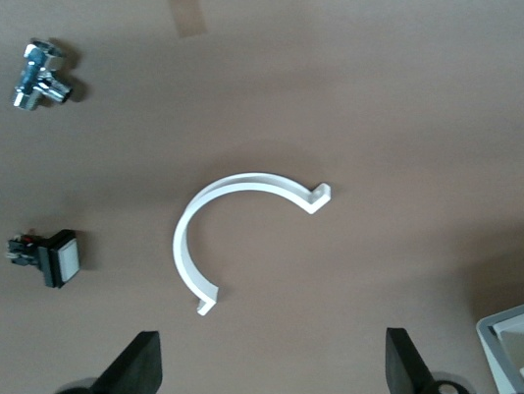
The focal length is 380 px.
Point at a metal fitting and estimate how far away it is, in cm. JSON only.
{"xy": [39, 75], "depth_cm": 30.1}
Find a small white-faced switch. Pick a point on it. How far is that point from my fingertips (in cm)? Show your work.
Where the fingertips would meet: at (275, 336), depth ≈ 16.4 cm
Small white-faced switch: at (51, 257), depth ≈ 36.3 cm
Forward = object depth - fingertip depth = 36.3 - 16.4 = 19.9 cm
Right of the fingertips ≈ -22.8 cm
Down from the fingertips ≈ 0.0 cm
Total distance = sqrt(forward^2 + right^2 + down^2) = sqrt(19.9^2 + (-22.8)^2 + 0.0^2) = 30.3 cm
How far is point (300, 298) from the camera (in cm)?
43.9
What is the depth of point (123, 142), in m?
0.346
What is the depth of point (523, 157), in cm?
37.6
